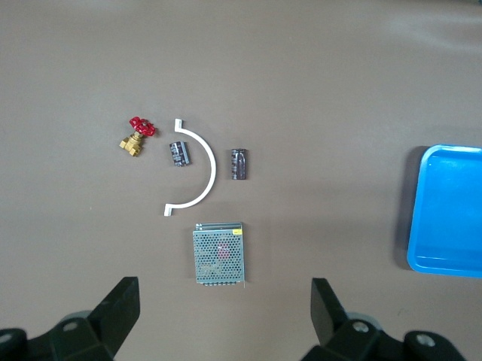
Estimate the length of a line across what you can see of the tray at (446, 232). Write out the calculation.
Real span ≈ 26.6 cm
Edge pixels: (444, 144), (444, 274)
Apparent span = 274 - 144 = 130 px
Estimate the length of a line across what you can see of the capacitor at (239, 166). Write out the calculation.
Real span ≈ 6.1 cm
Edge pixels: (239, 149), (239, 179)
Apparent span = 179 - 149 = 30 px
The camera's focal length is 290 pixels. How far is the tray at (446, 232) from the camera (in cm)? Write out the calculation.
Distance = focal length * real span / apparent span = 290 * 26.6 / 130 = 59.3 cm
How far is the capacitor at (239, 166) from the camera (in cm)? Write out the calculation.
Distance = focal length * real span / apparent span = 290 * 6.1 / 30 = 59.0 cm
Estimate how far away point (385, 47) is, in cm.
58.4
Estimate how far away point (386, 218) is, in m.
0.615
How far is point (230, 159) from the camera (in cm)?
60.6
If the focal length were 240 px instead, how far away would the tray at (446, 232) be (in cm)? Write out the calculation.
Distance = focal length * real span / apparent span = 240 * 26.6 / 130 = 49.1 cm
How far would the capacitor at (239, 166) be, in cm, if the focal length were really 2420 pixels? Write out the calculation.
Distance = focal length * real span / apparent span = 2420 * 6.1 / 30 = 492.1 cm
